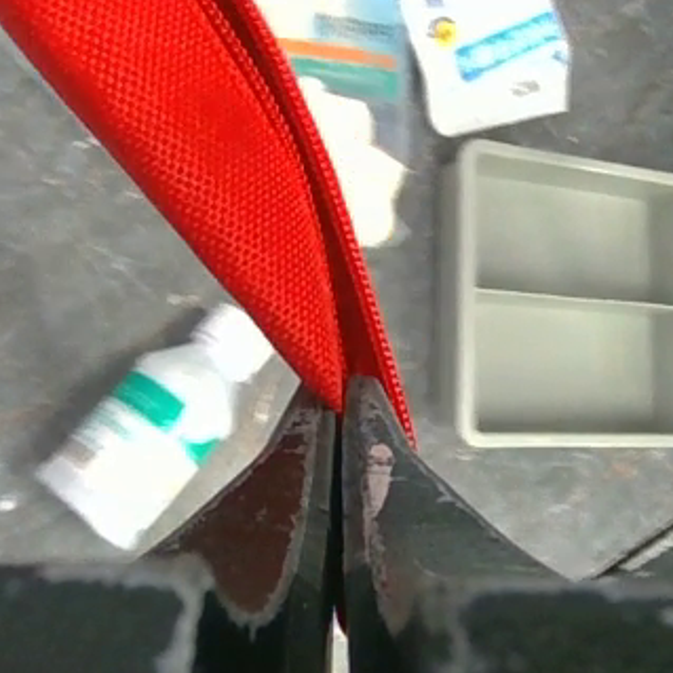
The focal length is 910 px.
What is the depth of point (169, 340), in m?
0.39
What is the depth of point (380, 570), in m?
0.07
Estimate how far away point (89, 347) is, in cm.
37.6
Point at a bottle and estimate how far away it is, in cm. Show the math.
Location: (129, 458)
Edge pixels: (122, 378), (208, 457)
Span in the image = sqrt((208 - 122)**2 + (457 - 378)**2) = 117 px
Physical span ~ 4.5 cm
Distance = focal length * physical span / span in the image = 910 * 4.5 / 117 = 35.0 cm
